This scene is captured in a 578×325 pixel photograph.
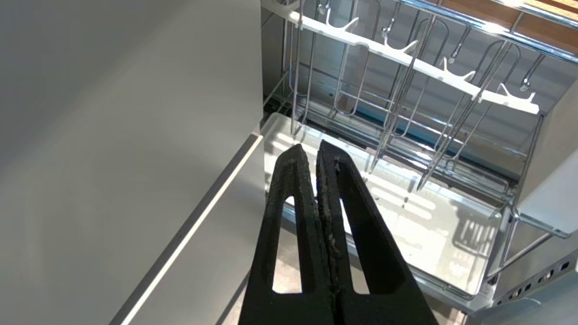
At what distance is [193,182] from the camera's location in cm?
40.3

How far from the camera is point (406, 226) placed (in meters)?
0.719

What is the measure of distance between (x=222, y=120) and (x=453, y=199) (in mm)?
475

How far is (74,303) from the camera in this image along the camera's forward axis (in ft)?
1.030

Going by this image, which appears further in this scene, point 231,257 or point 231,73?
point 231,257

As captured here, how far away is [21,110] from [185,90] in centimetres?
13.4

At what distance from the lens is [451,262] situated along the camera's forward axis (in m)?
0.699

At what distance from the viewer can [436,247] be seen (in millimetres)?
707

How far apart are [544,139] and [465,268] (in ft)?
0.948

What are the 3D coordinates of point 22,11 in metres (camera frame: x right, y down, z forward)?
(-0.111, -0.063, 0.183)

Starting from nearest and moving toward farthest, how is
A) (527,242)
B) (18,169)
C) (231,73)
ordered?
(18,169), (231,73), (527,242)

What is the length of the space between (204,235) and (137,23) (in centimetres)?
27.9

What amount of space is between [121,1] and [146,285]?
27.2 cm

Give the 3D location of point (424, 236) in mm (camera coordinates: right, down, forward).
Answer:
(215, 119, 713)

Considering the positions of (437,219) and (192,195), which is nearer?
(192,195)

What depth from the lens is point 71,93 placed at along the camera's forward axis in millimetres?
227

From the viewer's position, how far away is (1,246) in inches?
9.01

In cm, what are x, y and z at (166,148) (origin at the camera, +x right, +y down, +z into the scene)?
(-9.4, -1.0, 33.7)

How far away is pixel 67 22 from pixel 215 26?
13.4 centimetres

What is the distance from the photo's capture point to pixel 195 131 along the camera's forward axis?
36.6 cm

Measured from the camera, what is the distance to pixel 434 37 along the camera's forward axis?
1.544 ft

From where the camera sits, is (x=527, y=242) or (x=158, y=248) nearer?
(x=158, y=248)

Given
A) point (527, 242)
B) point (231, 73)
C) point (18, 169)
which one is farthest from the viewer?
point (527, 242)
